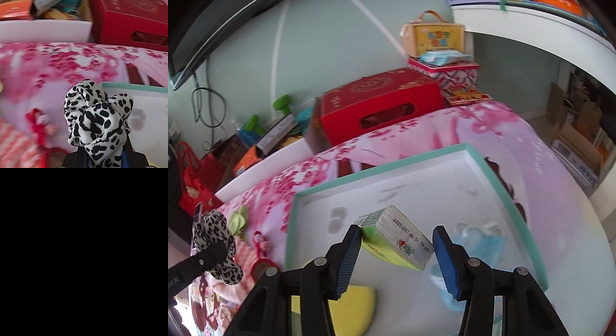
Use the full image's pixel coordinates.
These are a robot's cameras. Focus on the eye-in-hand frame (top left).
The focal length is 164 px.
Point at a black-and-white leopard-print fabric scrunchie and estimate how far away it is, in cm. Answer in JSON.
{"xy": [95, 117], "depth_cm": 9.5}
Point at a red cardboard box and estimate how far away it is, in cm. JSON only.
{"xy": [130, 21], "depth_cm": 40.6}
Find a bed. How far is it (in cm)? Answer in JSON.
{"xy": [56, 64], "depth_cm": 28.9}
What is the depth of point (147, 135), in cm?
26.0
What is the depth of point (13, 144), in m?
0.195
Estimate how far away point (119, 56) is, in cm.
34.6
